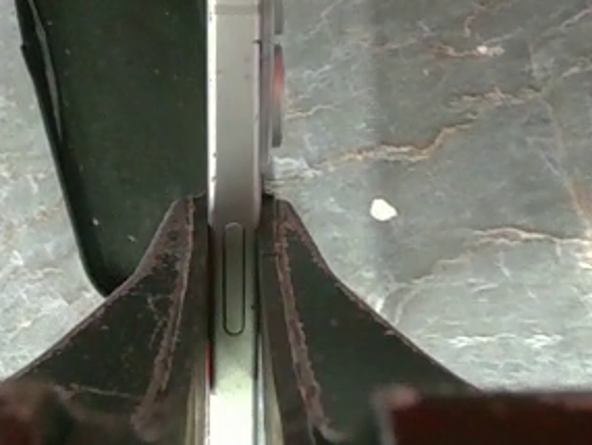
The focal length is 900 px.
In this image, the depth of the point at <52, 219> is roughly 32.4cm.
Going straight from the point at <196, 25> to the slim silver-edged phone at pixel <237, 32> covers 13.4cm.
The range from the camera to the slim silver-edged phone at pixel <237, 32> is 11.9cm.
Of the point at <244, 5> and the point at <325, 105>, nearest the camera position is the point at <244, 5>.
